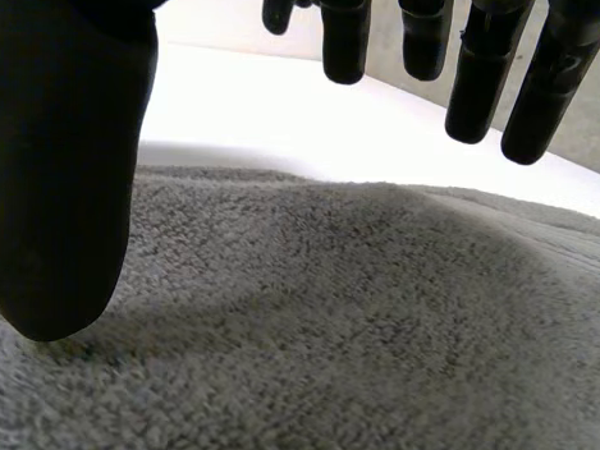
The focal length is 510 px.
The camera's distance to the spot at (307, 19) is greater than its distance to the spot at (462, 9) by 13.8 cm.
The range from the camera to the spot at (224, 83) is 57.4 cm.
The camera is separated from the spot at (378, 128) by 54.5 cm.
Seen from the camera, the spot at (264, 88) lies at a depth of 59.7 cm.
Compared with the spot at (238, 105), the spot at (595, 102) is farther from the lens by 11.0 cm.
